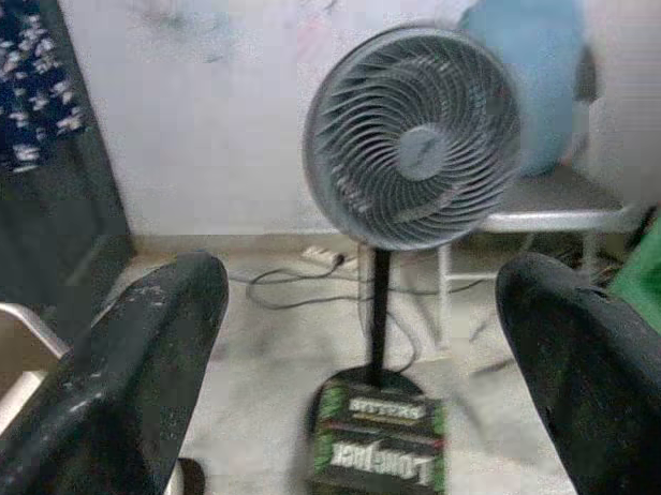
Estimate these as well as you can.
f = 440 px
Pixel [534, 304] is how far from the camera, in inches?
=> 3.3 inches
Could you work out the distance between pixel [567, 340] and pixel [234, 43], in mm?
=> 1228 millimetres
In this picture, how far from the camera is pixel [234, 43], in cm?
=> 113.6 centimetres
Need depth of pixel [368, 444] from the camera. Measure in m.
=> 0.765 metres
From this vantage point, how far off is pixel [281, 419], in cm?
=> 95.2 centimetres
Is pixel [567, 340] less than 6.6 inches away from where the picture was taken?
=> Yes
